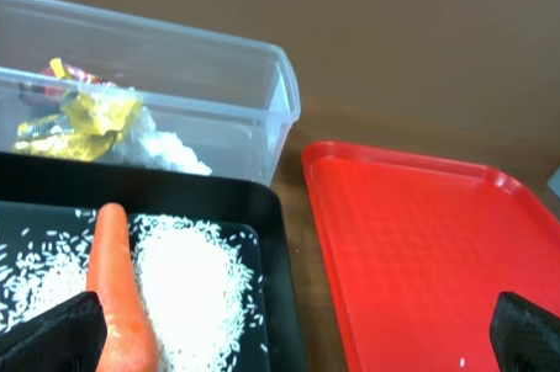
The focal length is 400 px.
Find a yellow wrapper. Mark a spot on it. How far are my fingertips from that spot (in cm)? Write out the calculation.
Where the fingertips would meet: at (297, 312), depth ≈ 9.5 cm
Yellow wrapper: at (72, 145), depth ≈ 31.7 cm
Ahead = object depth − fingertip depth = 31.7 − 9.5 = 22.2 cm
Right of the fingertips ≈ -18.2 cm
Down from the fingertips ≈ -5.4 cm
Total distance = √(ahead² + right² + down²) = √(22.2² + (-18.2)² + (-5.4)²) = 29.2 cm
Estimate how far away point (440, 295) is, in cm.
33.5
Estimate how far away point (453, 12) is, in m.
0.572
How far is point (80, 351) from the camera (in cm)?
8.5
